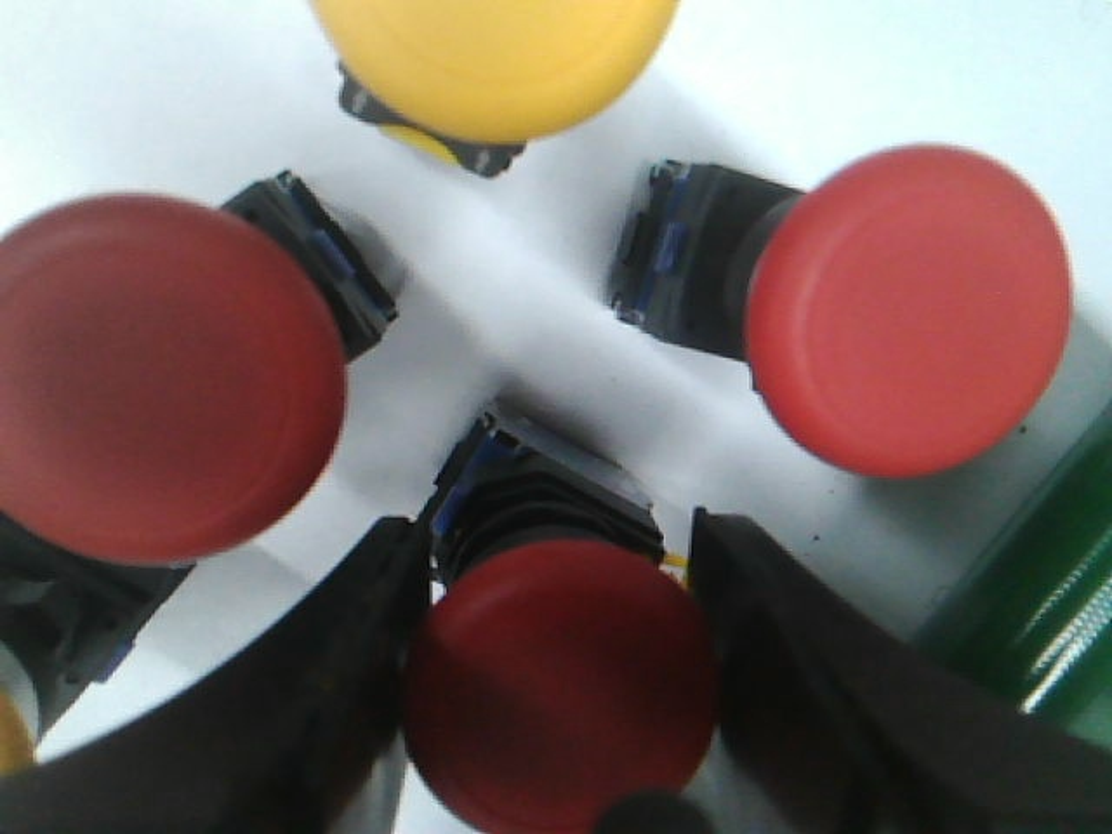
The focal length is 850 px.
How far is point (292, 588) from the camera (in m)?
0.172
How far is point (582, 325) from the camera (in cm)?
16.8
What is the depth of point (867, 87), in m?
0.166
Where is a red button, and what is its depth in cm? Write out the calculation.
Location: (171, 355)
Edges: (172, 200), (172, 560)
Size in the image = 560 - 200 = 360 px
Actual size ~ 3.7 cm
Distance = focal length * actual size / size in the image = 850 * 3.7 / 360 = 8.7 cm
